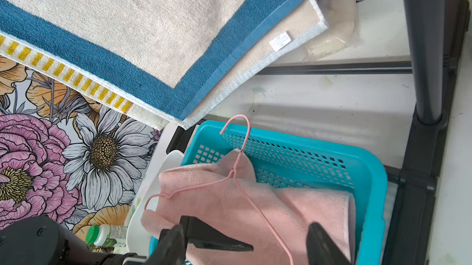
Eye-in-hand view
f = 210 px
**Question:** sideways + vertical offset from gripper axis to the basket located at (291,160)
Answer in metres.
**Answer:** Move the gripper 0.075 m to the right and 0.141 m down.

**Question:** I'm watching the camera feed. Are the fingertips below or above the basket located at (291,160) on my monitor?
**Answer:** In the picture, the fingertips are below the basket located at (291,160).

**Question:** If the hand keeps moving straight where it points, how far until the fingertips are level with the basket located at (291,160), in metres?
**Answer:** 0.221 m forward.

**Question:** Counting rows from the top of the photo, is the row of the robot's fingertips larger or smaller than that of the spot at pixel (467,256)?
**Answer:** The row number is smaller for the robot's fingertips.

